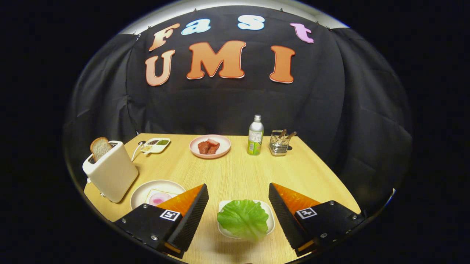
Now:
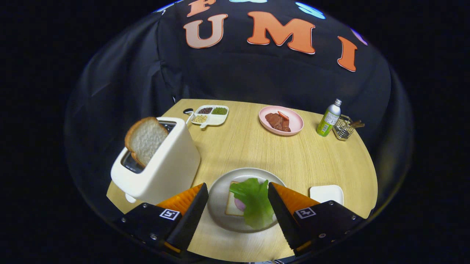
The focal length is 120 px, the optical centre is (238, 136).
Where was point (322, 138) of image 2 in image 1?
[252, 156]
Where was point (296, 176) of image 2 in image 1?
[209, 191]
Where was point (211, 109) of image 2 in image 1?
[157, 141]
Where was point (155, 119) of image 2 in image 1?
[107, 140]
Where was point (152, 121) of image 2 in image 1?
[104, 140]
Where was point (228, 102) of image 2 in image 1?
[173, 135]
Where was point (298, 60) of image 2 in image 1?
[230, 86]
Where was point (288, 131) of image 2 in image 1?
[212, 154]
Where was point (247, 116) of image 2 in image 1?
[183, 146]
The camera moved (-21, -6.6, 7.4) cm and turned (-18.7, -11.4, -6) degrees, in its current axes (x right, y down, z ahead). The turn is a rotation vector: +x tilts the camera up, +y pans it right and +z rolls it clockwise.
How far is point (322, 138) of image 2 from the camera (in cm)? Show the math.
Match in image 1: (252, 156)
Lens distortion: too large to triangulate
Estimated depth ≈ 44.9 cm
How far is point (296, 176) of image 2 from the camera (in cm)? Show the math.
Match in image 1: (209, 191)
Lens distortion: too large to triangulate
Estimated depth ≈ 31.9 cm
